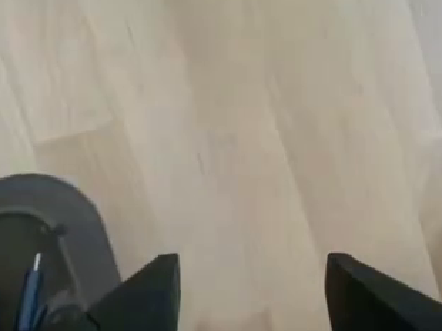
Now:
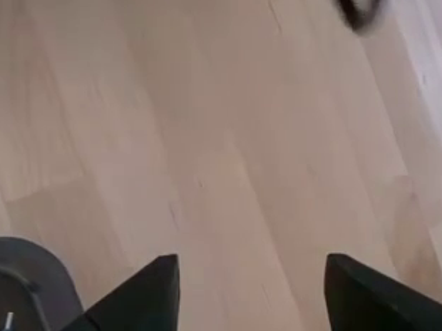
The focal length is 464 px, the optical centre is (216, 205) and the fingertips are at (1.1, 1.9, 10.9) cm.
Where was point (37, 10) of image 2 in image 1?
out of view
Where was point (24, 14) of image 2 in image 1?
out of view
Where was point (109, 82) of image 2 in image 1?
[142, 22]
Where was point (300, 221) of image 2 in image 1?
[329, 178]
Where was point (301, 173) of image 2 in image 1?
[334, 128]
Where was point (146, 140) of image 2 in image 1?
[176, 86]
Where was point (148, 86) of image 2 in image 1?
[180, 29]
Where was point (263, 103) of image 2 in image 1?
[297, 53]
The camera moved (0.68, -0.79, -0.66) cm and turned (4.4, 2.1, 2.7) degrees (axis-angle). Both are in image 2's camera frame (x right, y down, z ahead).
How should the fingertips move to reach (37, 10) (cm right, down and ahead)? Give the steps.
Match in image 1: out of view, so can't triangulate
Depth by eye ≈ 25.9 cm
Right of the camera ≈ -10.1 cm
Down from the camera ≈ -11.0 cm
From the fingertips = (right, down, depth) - fingertips = (-10.1, -11.0, 25.9) - (1.1, 1.9, 10.9) = (-11.2, -12.9, 15.0) cm
Would the fingertips close on that exact spot? no
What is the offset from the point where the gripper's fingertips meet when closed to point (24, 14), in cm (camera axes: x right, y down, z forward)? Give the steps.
Match in image 1: out of view, so can't triangulate
Depth by eye ≈ 25.5 cm
Right of the camera = (x - centre x) · depth / focal length = (24 - 216) · 25.5 / 464 = -10.6 cm
Down from the camera = (y - centre y) · depth / focal length = (14 - 205) · 25.5 / 464 = -10.5 cm
From the fingertips = (right, down, depth) - fingertips = (-10.6, -10.5, 25.5) - (1.1, 1.9, 10.9) = (-11.7, -12.4, 14.6) cm
Would the fingertips close on that exact spot? no
